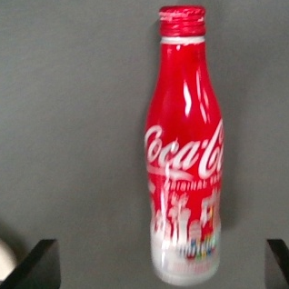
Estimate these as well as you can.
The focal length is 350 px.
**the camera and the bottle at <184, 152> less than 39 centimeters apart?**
yes

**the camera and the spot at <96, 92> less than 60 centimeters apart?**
yes

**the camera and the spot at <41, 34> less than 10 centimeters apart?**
no

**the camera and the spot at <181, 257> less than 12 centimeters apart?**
no

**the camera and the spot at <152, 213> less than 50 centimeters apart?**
yes

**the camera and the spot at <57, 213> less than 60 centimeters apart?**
yes

